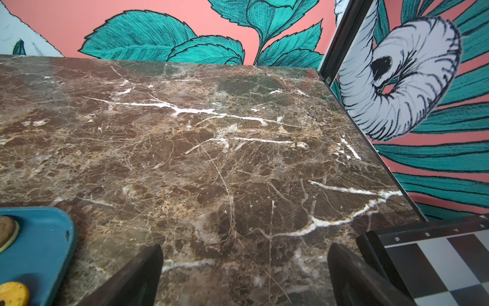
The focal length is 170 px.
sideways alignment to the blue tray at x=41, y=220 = 16.4 cm to the left
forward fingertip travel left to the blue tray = 3.9 cm
